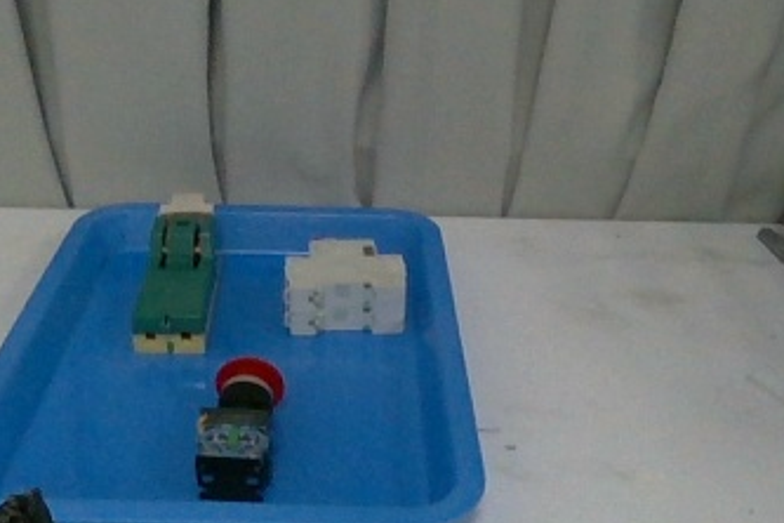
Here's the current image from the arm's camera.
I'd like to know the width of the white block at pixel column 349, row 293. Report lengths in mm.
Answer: The real-world width of the white block at pixel column 349, row 293 is close to 76 mm.
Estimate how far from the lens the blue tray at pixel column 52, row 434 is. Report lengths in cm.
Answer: The z-distance from the camera to the blue tray at pixel column 52, row 434 is 52.3 cm.
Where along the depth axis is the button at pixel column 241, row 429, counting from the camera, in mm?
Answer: From where the picture was taken, the button at pixel column 241, row 429 is about 476 mm away.
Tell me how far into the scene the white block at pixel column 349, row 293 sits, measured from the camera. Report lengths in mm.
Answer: The white block at pixel column 349, row 293 sits 602 mm from the camera.
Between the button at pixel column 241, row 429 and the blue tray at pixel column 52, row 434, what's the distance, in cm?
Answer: Straight-line distance, the button at pixel column 241, row 429 to the blue tray at pixel column 52, row 434: 12.0 cm.
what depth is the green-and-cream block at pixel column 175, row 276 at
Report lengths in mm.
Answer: The distance from the camera to the green-and-cream block at pixel column 175, row 276 is 624 mm.
